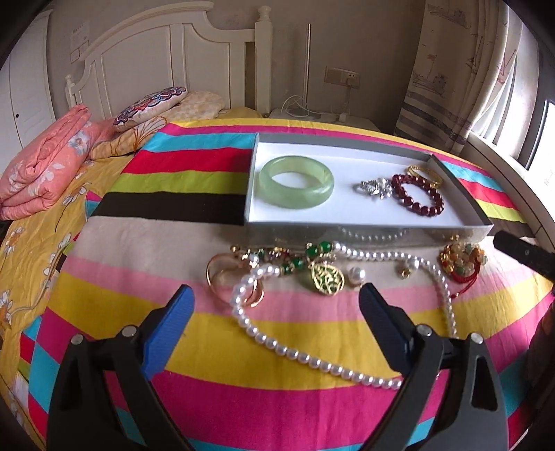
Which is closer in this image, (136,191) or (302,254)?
(302,254)

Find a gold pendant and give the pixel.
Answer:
[326,279]

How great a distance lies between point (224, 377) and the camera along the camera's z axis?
104 mm

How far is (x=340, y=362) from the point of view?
4.39 inches

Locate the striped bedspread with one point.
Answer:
(194,187)

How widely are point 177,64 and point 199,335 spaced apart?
1.207m

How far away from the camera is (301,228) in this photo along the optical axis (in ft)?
0.497

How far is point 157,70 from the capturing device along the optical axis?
0.777 metres

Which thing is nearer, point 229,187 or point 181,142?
point 229,187

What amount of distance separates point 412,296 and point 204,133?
39.1 cm

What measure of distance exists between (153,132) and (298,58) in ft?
2.391

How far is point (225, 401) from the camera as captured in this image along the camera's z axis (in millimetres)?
93

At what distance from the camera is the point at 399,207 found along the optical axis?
0.700 ft

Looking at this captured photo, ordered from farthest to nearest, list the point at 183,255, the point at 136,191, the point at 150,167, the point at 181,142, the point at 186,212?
1. the point at 181,142
2. the point at 150,167
3. the point at 136,191
4. the point at 186,212
5. the point at 183,255

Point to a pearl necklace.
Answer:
(298, 354)

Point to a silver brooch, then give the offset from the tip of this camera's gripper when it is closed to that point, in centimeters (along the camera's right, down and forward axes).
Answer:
(376,187), offset (11.4, -8.1, 9.1)

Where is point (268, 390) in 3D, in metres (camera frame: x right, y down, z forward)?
(-0.005, 0.095, 0.099)

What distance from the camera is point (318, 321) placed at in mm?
131

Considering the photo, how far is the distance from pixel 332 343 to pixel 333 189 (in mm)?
160

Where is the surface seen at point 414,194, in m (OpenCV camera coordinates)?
(0.178, -0.044, 0.234)

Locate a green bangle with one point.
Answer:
[297,186]

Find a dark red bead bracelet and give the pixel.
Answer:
(418,195)

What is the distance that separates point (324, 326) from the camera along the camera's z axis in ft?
0.424
